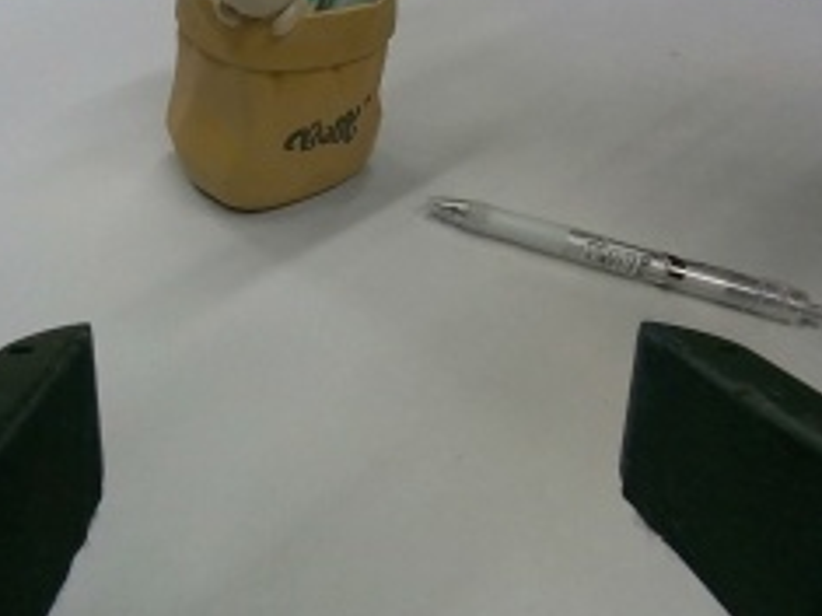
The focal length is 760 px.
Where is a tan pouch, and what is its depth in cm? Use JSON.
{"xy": [274, 96], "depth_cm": 25.7}
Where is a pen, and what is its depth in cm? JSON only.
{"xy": [771, 299], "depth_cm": 27.1}
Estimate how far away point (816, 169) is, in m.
0.345
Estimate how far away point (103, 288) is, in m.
0.262
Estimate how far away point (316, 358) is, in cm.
24.7
